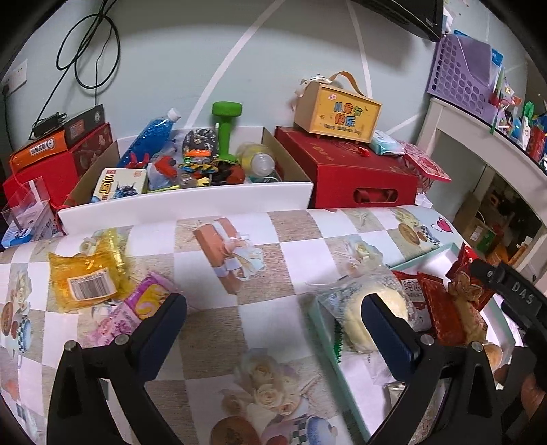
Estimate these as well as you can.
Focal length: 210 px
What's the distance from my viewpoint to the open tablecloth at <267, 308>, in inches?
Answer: 7.7
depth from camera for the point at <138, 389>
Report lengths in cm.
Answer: 4.1
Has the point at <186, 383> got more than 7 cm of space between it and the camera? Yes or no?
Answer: yes
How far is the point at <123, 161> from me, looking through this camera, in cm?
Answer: 38.9
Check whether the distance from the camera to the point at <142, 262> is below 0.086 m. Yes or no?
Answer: no
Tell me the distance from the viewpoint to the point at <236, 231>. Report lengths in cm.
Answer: 24.8
